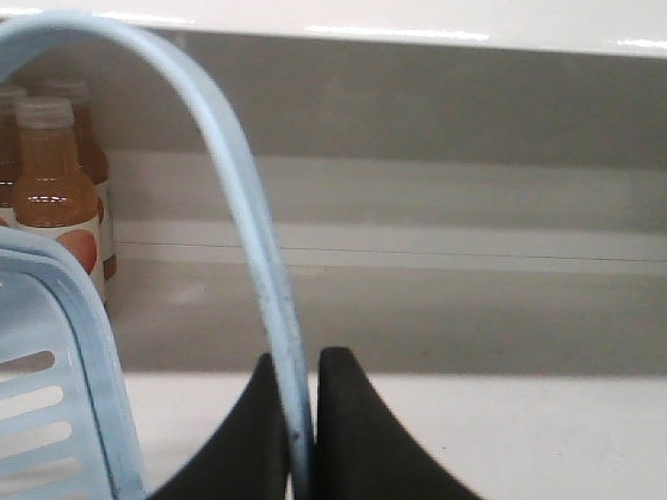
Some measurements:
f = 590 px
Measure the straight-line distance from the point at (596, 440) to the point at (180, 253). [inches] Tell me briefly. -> The distance of the point at (596, 440) from the point at (180, 253) is about 16.8 in.
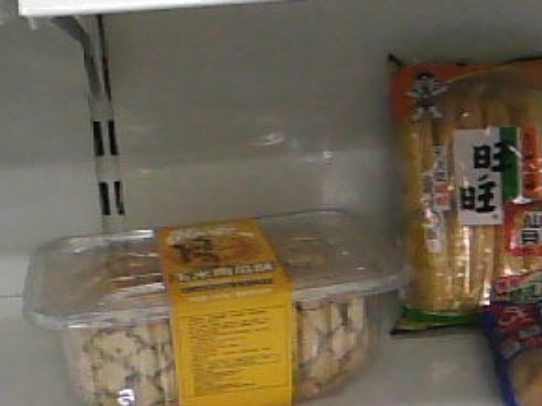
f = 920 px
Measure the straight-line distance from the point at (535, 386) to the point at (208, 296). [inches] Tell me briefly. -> The distance of the point at (535, 386) from the point at (208, 296) is about 7.8 in.
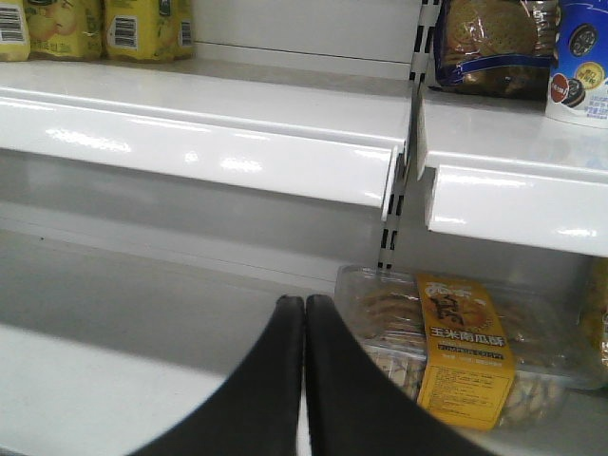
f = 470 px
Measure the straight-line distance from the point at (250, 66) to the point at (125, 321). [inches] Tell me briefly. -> The distance of the point at (250, 66) from the point at (125, 321) is about 13.4 in.
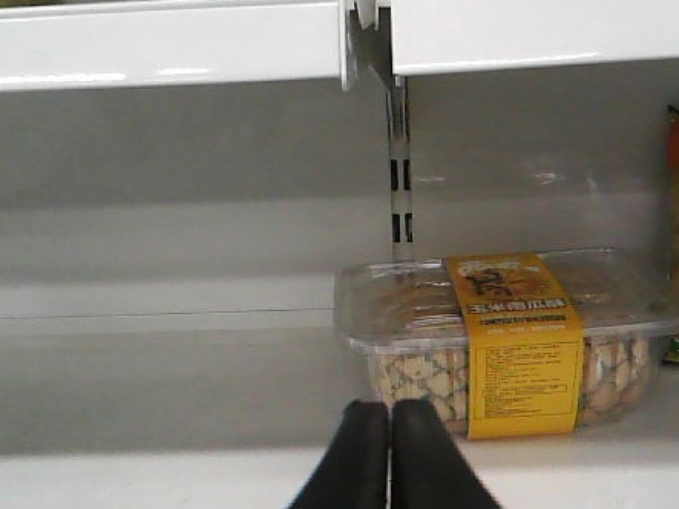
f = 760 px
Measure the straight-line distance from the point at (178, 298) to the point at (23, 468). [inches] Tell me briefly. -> The distance of the point at (178, 298) from the point at (23, 468) is about 9.0 in.
